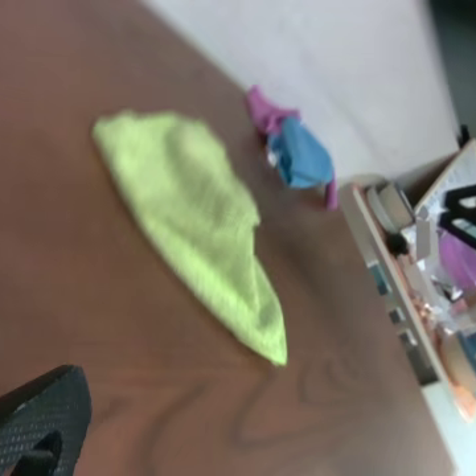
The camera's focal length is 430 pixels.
whats the distance to the lime yellow-green terry cloth @ column 187, row 196 from the gripper fingers
=> about 13.8 in
